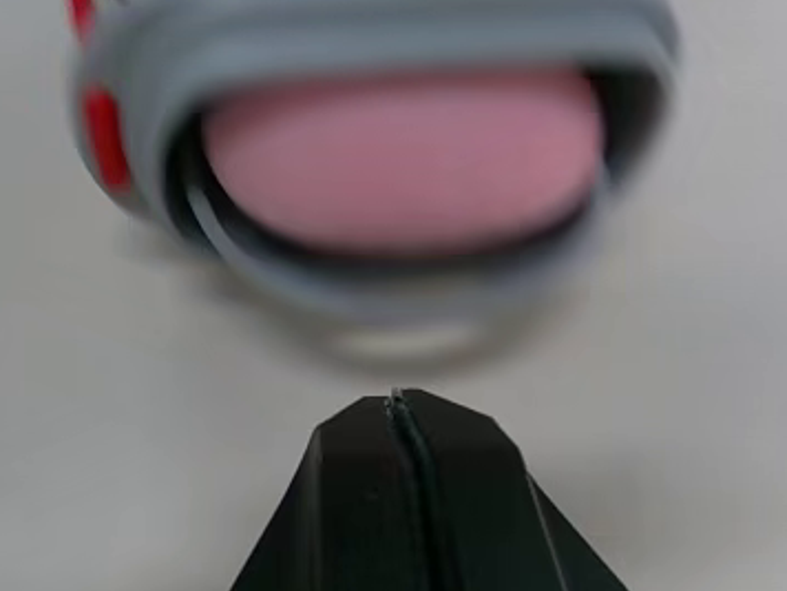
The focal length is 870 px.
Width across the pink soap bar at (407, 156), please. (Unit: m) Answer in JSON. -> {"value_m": 0.018}
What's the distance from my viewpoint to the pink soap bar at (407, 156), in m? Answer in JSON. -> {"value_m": 0.089}
